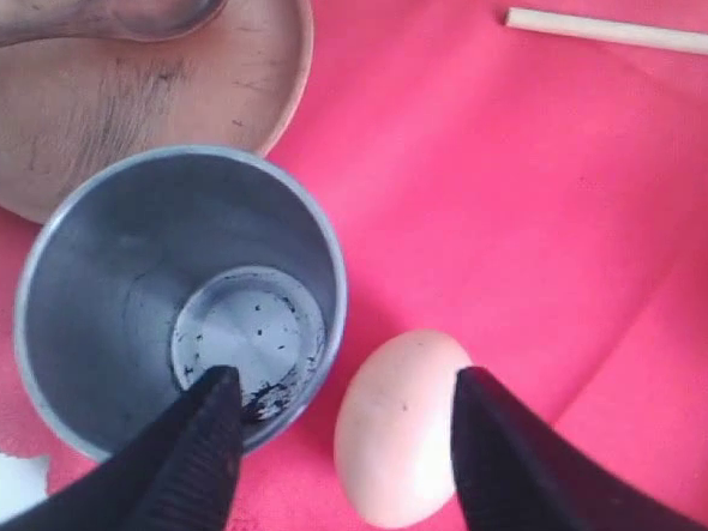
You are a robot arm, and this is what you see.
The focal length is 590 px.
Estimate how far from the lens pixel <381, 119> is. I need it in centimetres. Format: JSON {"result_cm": 23.6}
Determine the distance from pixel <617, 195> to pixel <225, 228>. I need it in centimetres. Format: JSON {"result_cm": 14.6}
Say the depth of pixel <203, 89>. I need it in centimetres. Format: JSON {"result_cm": 23.3}
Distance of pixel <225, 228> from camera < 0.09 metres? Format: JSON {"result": false}
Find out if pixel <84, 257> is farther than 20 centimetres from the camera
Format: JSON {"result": false}
